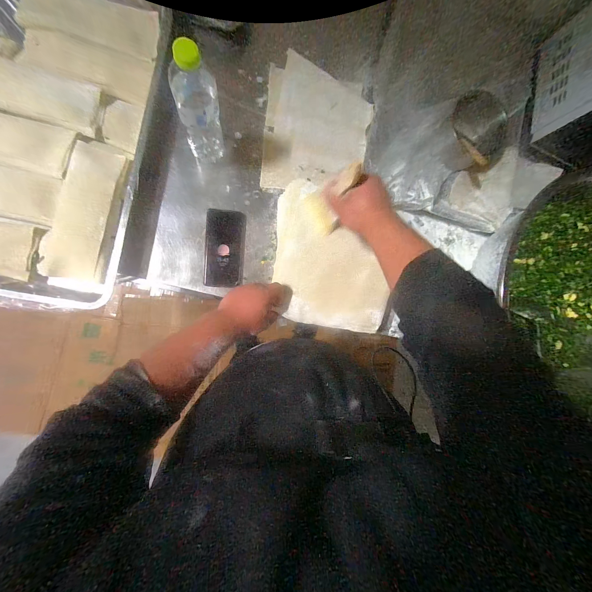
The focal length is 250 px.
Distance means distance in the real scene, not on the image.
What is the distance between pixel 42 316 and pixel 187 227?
485 millimetres

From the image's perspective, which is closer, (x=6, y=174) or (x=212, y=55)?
(x=6, y=174)

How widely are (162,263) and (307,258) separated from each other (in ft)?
0.99

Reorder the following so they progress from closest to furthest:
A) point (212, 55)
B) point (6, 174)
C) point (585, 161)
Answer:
point (6, 174)
point (212, 55)
point (585, 161)

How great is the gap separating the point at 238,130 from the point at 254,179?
106 millimetres

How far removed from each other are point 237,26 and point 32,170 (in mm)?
505

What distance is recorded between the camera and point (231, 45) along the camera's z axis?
0.55 m

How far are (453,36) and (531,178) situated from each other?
0.43 m

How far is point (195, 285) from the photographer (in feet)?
1.80

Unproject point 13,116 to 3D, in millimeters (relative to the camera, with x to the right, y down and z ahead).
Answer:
(-478, -304, 430)

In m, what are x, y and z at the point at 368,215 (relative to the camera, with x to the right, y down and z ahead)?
(0.113, -0.125, 0.395)

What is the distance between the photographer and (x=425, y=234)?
0.65 metres

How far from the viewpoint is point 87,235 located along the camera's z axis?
0.46m

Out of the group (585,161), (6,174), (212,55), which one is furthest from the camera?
(585,161)

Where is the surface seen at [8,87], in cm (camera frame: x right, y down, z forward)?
(-48.6, -35.2, 42.8)

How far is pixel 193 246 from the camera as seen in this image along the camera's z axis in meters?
0.54

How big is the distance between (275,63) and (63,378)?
105.8 centimetres

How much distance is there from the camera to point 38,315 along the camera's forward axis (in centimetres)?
65.2

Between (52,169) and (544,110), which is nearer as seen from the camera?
(52,169)

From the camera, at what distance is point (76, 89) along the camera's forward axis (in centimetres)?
44.7

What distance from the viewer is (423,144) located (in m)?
0.63

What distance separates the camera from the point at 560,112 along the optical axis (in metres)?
0.63

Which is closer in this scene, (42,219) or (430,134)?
(42,219)
